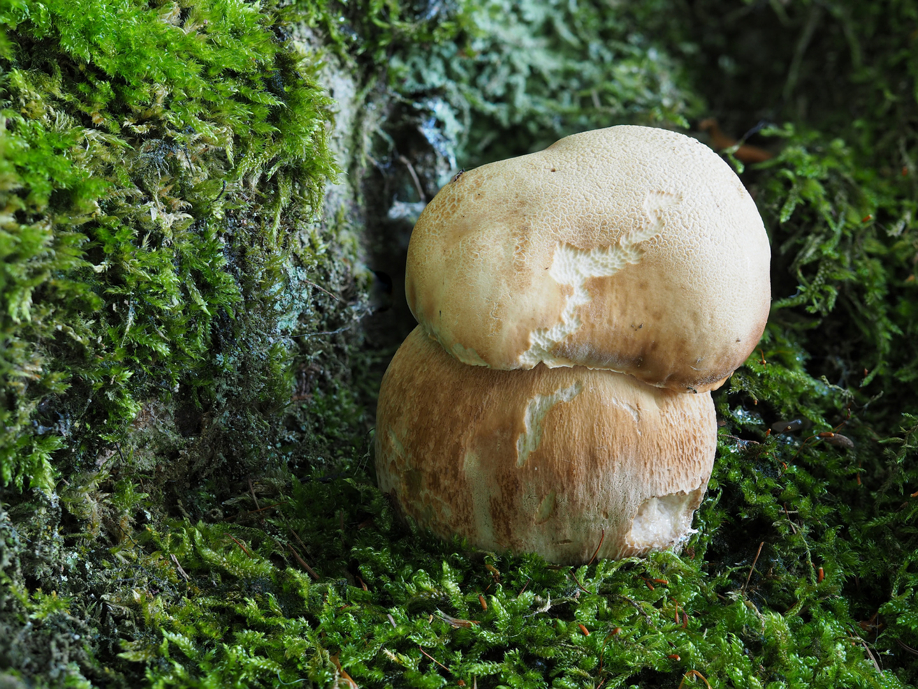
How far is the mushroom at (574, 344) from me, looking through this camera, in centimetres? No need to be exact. Approx. 17 centimetres
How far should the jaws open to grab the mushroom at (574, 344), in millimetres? Approx. 71 millimetres
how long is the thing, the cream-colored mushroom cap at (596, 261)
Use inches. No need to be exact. Approx. 3 inches
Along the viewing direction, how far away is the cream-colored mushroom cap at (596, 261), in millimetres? Approx. 166 millimetres
